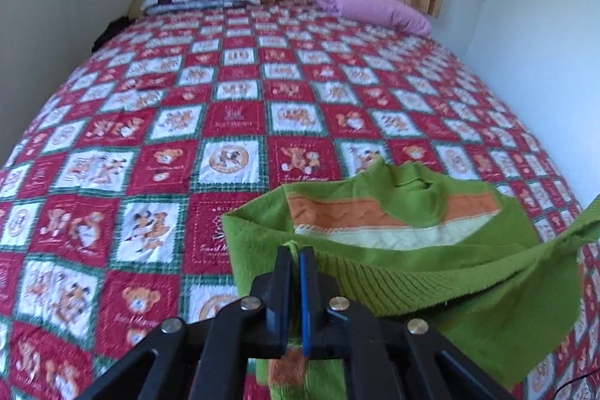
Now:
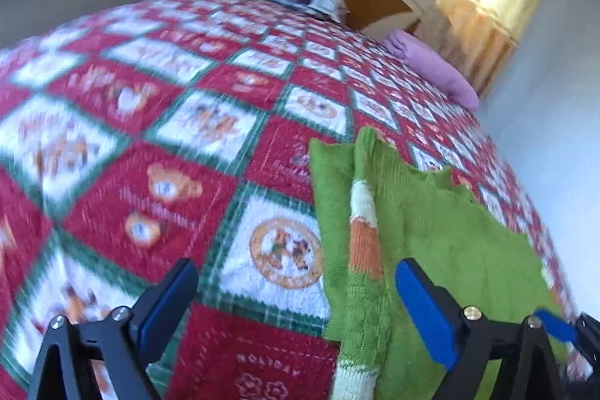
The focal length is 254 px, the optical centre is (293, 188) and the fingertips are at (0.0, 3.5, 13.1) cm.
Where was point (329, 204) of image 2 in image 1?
[244, 275]
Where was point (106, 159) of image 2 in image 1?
[97, 295]
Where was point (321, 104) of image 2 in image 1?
[233, 153]
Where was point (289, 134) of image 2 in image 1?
[208, 210]
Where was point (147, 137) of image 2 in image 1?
[112, 265]
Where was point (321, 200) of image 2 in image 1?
[237, 274]
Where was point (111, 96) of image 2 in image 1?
[75, 237]
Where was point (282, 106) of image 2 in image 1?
[196, 181]
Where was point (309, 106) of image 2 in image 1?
[221, 164]
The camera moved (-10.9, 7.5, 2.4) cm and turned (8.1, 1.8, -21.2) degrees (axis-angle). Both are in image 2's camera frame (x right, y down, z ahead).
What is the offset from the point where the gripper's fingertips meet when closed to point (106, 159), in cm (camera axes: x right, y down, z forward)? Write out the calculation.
In image 1: (97, 295)
Lens distortion: too large to triangulate
Estimated depth ≈ 14.5 cm
Right of the camera ≈ -13.4 cm
Down from the camera ≈ -2.1 cm
Offset = (right, down, depth) - fingertips = (-13.4, -2.1, 14.5) - (0.0, 3.5, 13.1) = (-13.4, -5.6, 1.4) cm
If I closed now, would that point be between the fingertips? no
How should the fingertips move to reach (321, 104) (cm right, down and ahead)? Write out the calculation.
In image 1: (233, 153)
Lens distortion: small
With the camera's turn undone = (233, 153) rotated by (-8.1, -1.8, 21.2) degrees = (236, 168)
Disparity in x = 236 - 321 = -85 px
Pixels from centre = 236 - 293 = -57 px
Depth = (focal length * move right - pixels from centre * move ahead) / disparity = (254 * (-10.9) - (-57) * 2.4) / (-85) = (-2768.6 - (-136.8)) / (-85) = -2631.8 / (-85) = 31.0 cm
Right of the camera ≈ 3.6 cm
Down from the camera ≈ -10.7 cm
Offset = (right, down, depth) - fingertips = (3.6, -10.7, 31.0) - (0.0, 3.5, 13.1) = (3.6, -14.2, 17.9) cm
If I closed now, would that point be between the fingertips? no
